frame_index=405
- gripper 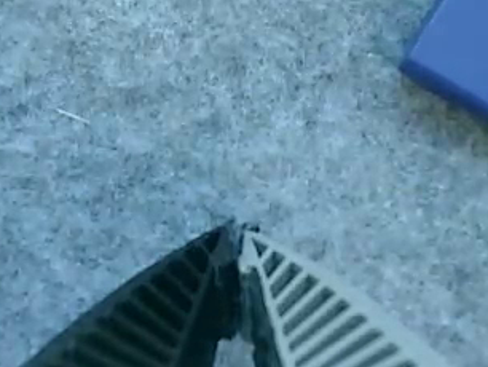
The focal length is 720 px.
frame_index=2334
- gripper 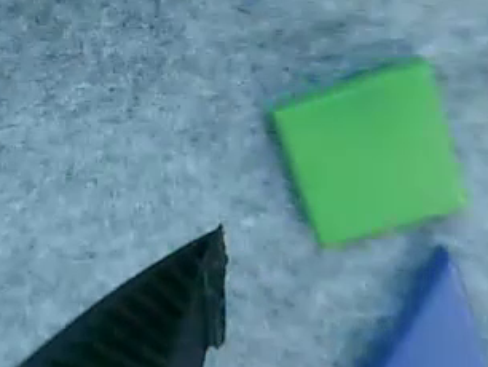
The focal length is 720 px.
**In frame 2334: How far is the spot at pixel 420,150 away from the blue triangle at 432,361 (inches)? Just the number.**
2.1

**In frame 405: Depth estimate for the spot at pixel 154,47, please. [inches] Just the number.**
5.2

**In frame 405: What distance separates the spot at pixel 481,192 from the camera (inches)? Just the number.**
5.0

